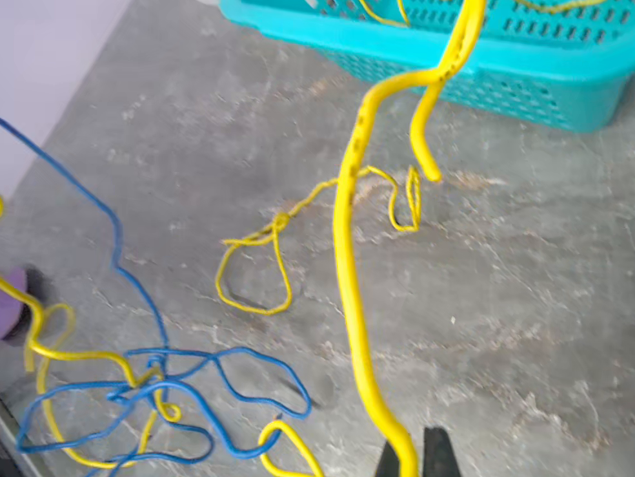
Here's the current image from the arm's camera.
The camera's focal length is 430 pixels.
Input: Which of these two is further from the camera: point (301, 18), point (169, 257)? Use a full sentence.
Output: Between point (301, 18) and point (169, 257), the greater distance from the camera belongs to point (169, 257).
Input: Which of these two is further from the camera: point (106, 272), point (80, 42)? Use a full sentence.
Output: Between point (106, 272) and point (80, 42), the greater distance from the camera belongs to point (80, 42).
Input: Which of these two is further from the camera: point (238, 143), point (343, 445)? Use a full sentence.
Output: Between point (238, 143) and point (343, 445), the greater distance from the camera belongs to point (238, 143).
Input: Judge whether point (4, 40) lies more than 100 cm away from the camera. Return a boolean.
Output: false
